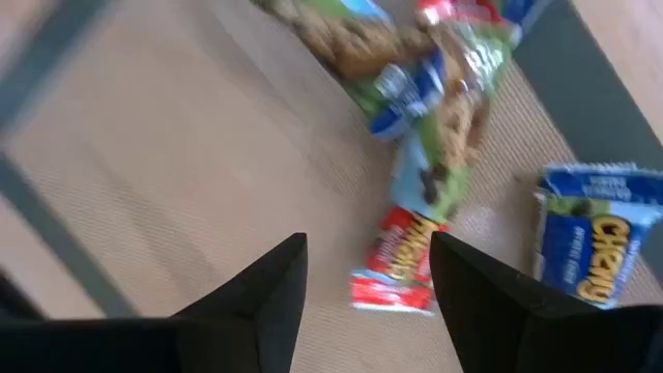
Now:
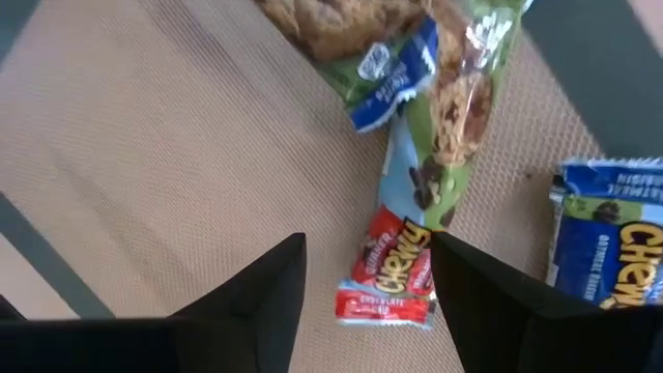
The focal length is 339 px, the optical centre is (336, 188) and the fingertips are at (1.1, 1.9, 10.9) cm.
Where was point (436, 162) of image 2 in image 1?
[442, 165]
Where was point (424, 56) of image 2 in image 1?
[432, 77]
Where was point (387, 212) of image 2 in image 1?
[398, 207]
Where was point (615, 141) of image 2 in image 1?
[587, 150]
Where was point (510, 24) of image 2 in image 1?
[500, 53]
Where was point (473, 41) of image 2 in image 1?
[472, 67]
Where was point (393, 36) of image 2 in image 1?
[406, 60]
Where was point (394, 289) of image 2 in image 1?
[402, 276]
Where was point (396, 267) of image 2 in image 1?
[405, 255]
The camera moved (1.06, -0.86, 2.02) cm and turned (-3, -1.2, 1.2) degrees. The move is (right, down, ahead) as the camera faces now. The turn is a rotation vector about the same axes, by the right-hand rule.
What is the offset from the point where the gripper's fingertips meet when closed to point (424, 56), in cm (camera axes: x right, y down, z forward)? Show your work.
In image 1: (432, 77)
Lens distortion: small
With the camera's turn undone = (432, 77) rotated by (3, 1.2, -1.2) degrees = (439, 54)
Shift in x = 439 - 424 = 15 px
Pixels from centre = 439 - 336 = 103 px
Depth = (focal length × move right - pixels from centre × move ahead) / shift = (339 × 1.06 - 103 × 2.02) / 15 = (359.34 - 208.06) / 15 = 151.28 / 15 = 10.1 cm
Right of the camera = (x - centre x) × depth / focal length = (424 - 336) × 10.1 / 339 = 2.6 cm
Down from the camera = (y - centre y) × depth / focal length = (56 - 188) × 10.1 / 339 = -3.9 cm
Offset = (right, down, depth) - fingertips = (2.6, -3.9, 10.1) - (1.1, 1.9, 10.9) = (1.5, -5.8, -0.8) cm
Between the fingers? no
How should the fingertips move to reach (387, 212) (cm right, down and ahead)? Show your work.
In image 1: (398, 207)
Lens distortion: small
With the camera's turn undone = (398, 207) rotated by (3, 1.2, -1.2) degrees = (405, 188)
Shift in y = 188 - 212 = -24 px
Pixels from centre = 188 - 188 = 0 px
Depth = (focal length × move down - pixels from centre × move ahead) / shift = (339 × (-0.86) - 0 × 2.02) / (-24) = (-291.54 - 0) / (-24) = -291.54 / (-24) = 12.1 cm
Right of the camera = (x - centre x) × depth / focal length = (387 - 336) × 12.1 / 339 = 1.8 cm
Down from the camera = (y - centre y) × depth / focal length = (212 - 188) × 12.1 / 339 = 0.9 cm
Offset = (right, down, depth) - fingertips = (1.8, 0.9, 12.1) - (1.1, 1.9, 10.9) = (0.7, -1.0, 1.2) cm
Between the fingers? no
